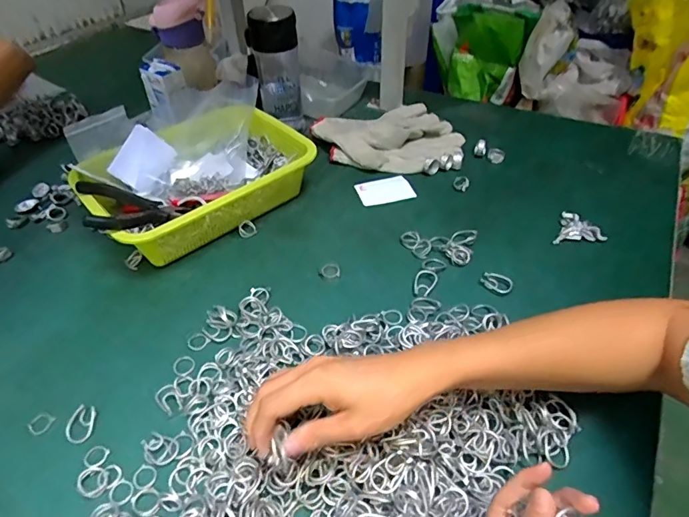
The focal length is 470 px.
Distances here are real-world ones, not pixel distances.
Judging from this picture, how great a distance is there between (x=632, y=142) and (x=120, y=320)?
75.9 cm

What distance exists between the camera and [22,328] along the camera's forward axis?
0.491 meters

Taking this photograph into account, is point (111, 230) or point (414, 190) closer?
point (111, 230)

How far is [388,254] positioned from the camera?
562 mm

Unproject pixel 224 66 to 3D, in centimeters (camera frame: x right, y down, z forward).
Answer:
(-22.5, -36.1, 89.0)

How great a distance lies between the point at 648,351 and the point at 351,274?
29.1 cm

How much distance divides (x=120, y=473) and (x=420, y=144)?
1.915ft

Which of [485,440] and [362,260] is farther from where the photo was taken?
[362,260]

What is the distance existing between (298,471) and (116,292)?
0.297 meters

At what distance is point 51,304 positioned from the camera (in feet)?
1.677

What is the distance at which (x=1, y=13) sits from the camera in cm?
176.3

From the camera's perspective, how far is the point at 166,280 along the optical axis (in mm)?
540

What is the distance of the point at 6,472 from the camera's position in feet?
1.287

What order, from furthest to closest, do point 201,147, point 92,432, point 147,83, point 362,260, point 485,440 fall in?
point 147,83 → point 201,147 → point 362,260 → point 92,432 → point 485,440

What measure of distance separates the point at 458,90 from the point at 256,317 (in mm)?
1596

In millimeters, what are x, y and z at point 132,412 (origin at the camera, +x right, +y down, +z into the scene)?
(-190, 139, 426)

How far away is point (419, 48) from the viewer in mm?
2023

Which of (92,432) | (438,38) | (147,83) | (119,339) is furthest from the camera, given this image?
(438,38)

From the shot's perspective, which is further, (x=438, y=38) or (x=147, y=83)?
(x=438, y=38)

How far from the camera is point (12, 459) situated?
400 millimetres

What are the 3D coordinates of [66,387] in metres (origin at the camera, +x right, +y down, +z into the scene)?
(-0.260, 0.121, 0.444)

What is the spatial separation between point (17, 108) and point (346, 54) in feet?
5.602

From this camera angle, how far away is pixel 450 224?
1.964 feet
